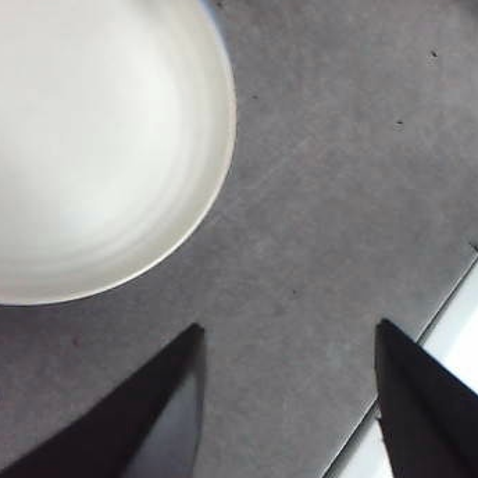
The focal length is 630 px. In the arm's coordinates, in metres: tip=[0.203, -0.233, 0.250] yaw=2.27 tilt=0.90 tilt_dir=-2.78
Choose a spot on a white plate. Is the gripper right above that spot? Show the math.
White plate: at (39, 97)
Where the gripper would land: (121, 447)
Error right in the image ≈ -0.066 m
Error up in the image ≈ 0.153 m
Image right, in the arm's axes = (cos(yaw), sin(yaw)) = (cos(2.27), sin(2.27)) = (-0.644, 0.765)
Image up, in the arm's axes = (-sin(yaw), cos(yaw)) = (-0.765, -0.644)
Move = error right · image right + error up · image up = -0.066 · (-0.644, 0.765) + 0.153 · (-0.765, -0.644) = (-0.075, -0.149) m
Target = tip + move = (0.203, -0.233) + (-0.075, -0.149) = (0.128, -0.382) m
Distance to move = √((-0.075)² + (-0.149)²) = 0.167 m
Lined up (within 0.02 m)? 0.167 ≥ 0.02, so no
